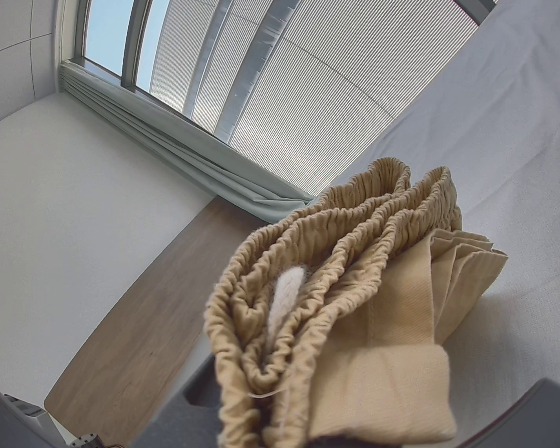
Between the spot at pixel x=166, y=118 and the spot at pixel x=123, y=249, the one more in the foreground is the spot at pixel x=123, y=249.
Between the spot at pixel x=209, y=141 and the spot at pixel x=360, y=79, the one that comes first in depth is the spot at pixel x=360, y=79.
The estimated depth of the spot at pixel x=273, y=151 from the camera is 43.2 in.
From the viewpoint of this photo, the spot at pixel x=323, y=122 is 36.6 in away.
